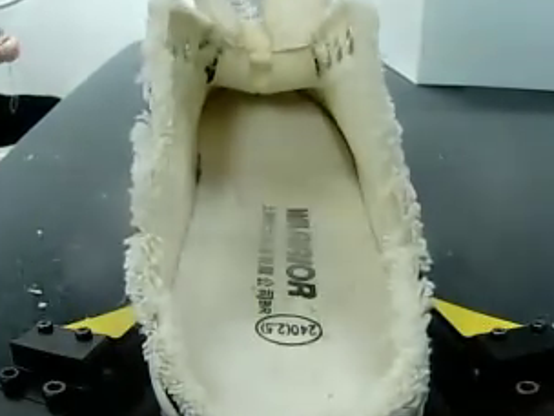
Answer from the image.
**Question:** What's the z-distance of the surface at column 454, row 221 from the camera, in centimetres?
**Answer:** 18.0 centimetres

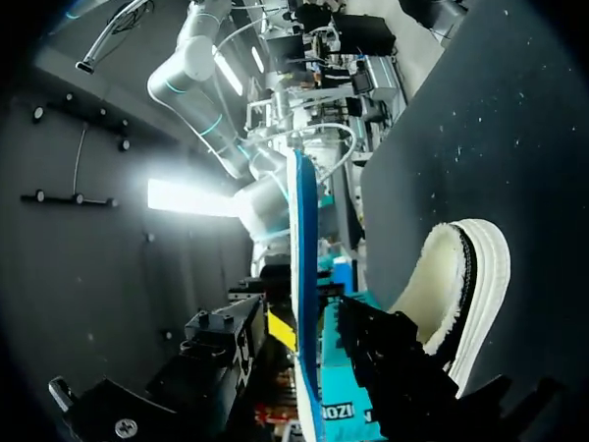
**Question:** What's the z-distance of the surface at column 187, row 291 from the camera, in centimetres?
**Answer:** 283.1 centimetres

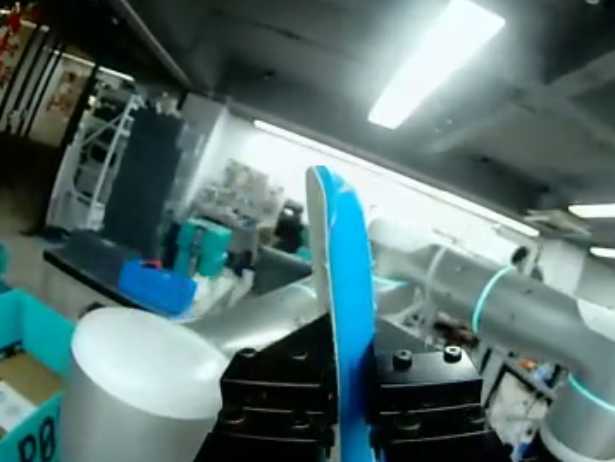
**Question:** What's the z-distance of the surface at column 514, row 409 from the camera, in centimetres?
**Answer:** 205.0 centimetres

